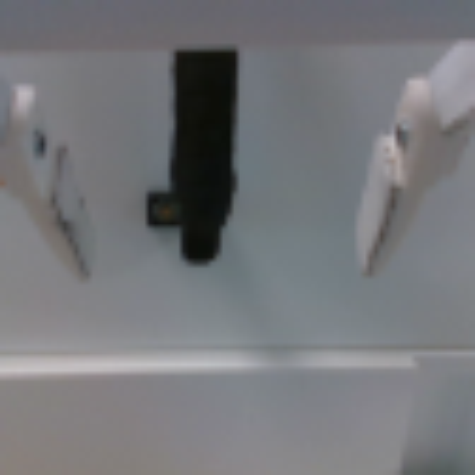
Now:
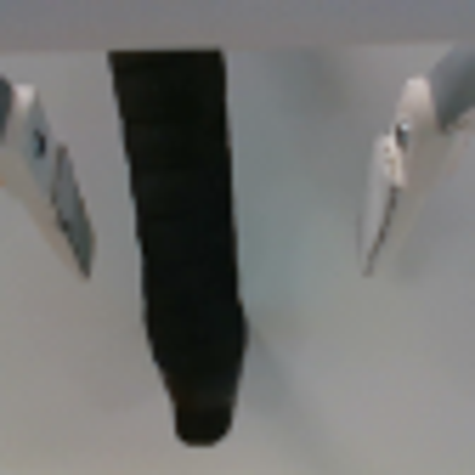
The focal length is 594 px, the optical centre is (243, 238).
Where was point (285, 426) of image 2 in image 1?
[234, 291]
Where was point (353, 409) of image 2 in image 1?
[283, 277]
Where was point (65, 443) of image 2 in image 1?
[62, 309]
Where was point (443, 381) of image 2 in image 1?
[345, 255]
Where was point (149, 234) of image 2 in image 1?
[183, 109]
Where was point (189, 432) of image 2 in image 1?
[192, 255]
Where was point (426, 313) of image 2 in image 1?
[336, 204]
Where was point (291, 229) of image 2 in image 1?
[248, 139]
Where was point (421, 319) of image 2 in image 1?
[332, 208]
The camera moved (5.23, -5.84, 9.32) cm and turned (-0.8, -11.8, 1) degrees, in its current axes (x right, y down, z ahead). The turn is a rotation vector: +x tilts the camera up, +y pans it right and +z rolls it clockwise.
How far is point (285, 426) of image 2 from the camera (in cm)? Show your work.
Same point in image 1: (234, 291)
Lens distortion: small
Corrected for the turn = (234, 291) rotated by (0.8, 11.8, -1) degrees = (359, 283)
Shift in y = 283 - 426 = -143 px
Pixels from centre = 283 - 238 = 45 px
Depth = (focal length × move down - pixels from centre × move ahead) / shift = (594 × (-5.84) - 45 × 9.32) / (-143) = (-3468.96 - 419.4) / (-143) = -3888.36 / (-143) = 27.2 cm
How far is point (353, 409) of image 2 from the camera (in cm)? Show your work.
Same point in image 1: (283, 277)
Lens distortion: small
Corrected for the turn = (283, 277) rotated by (0.8, 11.8, -1) degrees = (410, 268)
Shift in y = 268 - 409 = -141 px
Pixels from centre = 268 - 238 = 30 px
Depth = (focal length × move down - pixels from centre × move ahead) / shift = (594 × (-5.84) - 30 × 9.32) / (-141) = (-3468.96 - 279.6) / (-141) = -3748.56 / (-141) = 26.6 cm
